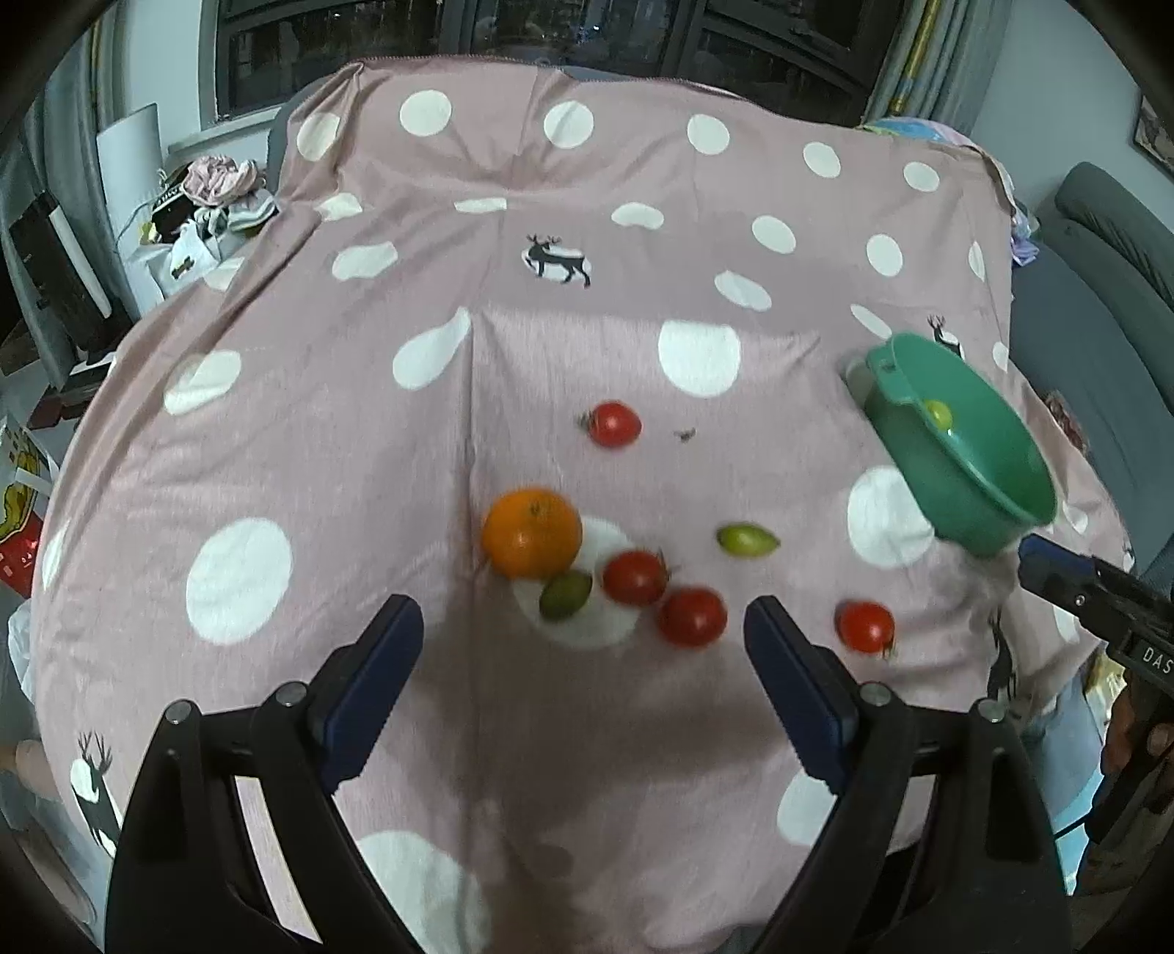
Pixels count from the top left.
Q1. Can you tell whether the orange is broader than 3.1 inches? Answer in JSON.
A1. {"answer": false}

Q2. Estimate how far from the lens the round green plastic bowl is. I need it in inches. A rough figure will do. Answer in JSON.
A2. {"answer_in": 8}

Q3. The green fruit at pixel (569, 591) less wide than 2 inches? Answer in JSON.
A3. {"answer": true}

